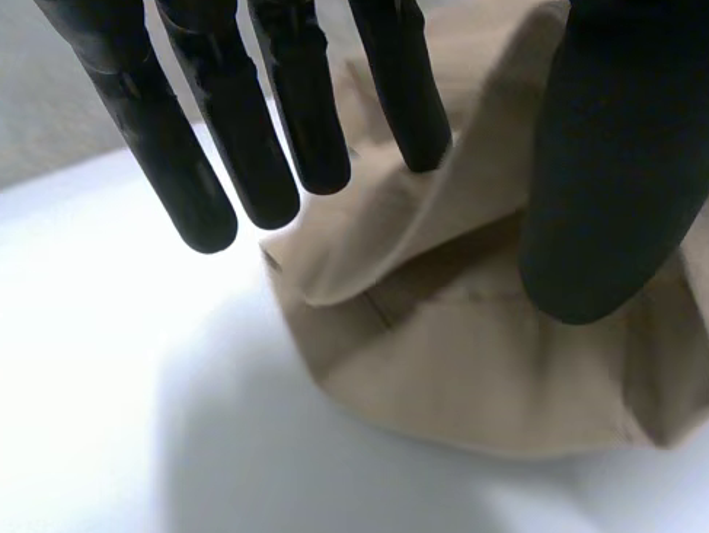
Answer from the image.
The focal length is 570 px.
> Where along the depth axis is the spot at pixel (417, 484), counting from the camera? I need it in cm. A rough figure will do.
15 centimeters
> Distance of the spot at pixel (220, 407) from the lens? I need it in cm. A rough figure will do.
19 centimeters
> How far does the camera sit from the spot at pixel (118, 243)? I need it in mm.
354 millimeters
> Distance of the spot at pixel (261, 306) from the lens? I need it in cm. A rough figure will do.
24 centimeters
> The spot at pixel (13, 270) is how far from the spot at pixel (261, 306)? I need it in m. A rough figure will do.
0.22 meters
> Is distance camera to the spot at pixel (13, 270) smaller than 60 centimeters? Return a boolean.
True
